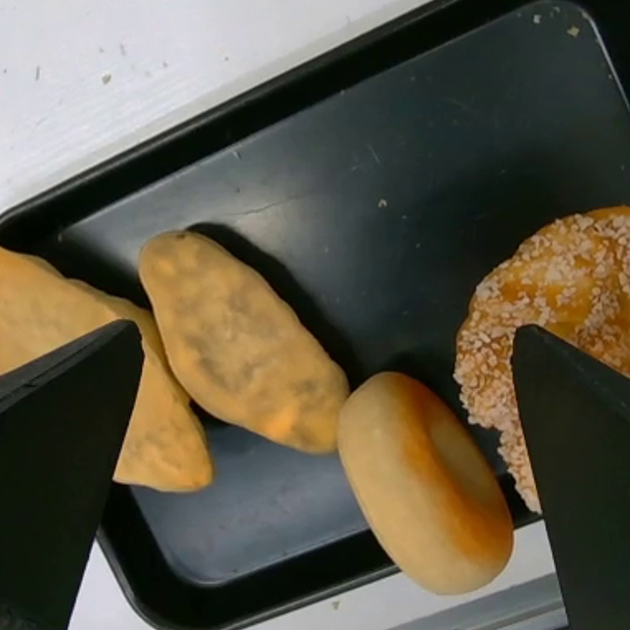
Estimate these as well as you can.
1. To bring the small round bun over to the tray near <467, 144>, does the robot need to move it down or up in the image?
up
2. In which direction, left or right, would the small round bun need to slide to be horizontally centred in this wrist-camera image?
left
